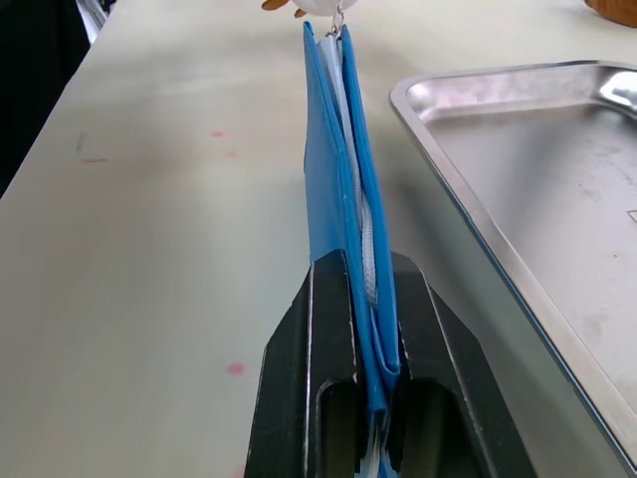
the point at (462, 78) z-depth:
27.3 cm.
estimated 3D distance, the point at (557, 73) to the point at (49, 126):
38.0 cm.
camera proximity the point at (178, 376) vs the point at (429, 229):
The point at (178, 376).
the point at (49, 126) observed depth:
29.2 cm.
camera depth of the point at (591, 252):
18.3 cm.
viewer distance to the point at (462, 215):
17.5 cm.
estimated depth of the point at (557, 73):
28.1 cm.
